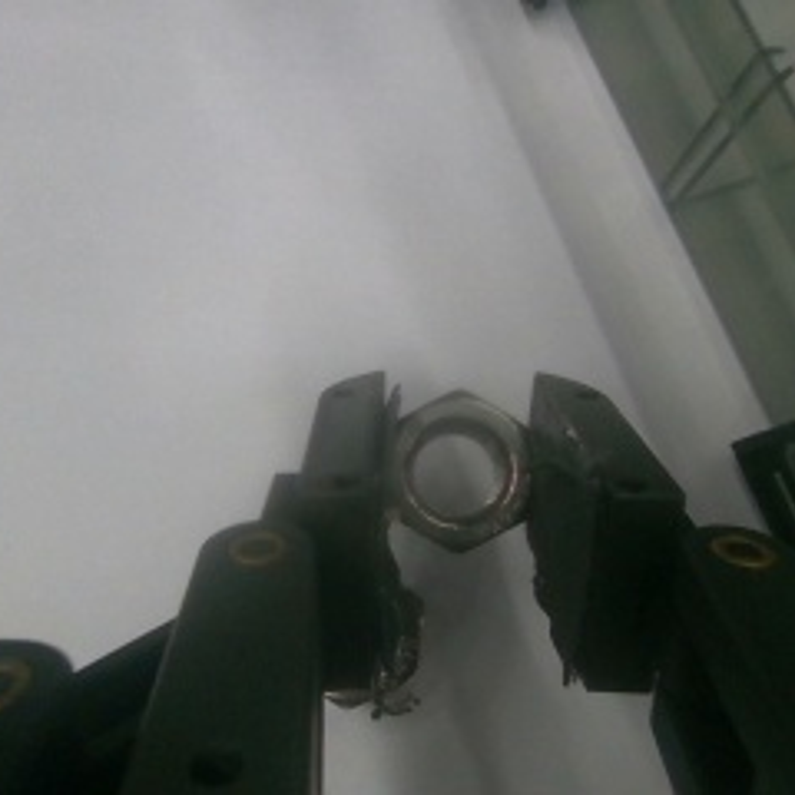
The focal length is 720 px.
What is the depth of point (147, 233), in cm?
13.9
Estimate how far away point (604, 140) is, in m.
0.141
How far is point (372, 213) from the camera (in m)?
0.139
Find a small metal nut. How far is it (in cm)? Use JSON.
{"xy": [458, 415], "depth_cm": 9.5}
